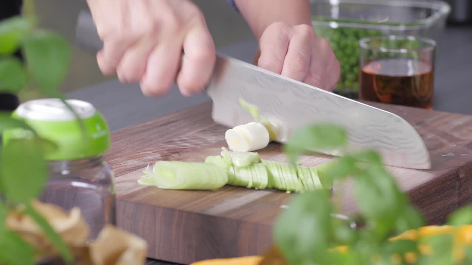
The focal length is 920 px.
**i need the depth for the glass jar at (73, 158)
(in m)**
around 0.503 m

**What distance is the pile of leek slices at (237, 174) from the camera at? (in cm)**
around 69.9 cm

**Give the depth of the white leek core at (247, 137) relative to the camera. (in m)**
around 0.781 m

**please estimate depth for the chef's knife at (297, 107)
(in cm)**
around 78.1 cm

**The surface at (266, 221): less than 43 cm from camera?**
no

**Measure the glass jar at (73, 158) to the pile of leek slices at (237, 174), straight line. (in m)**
around 0.215 m

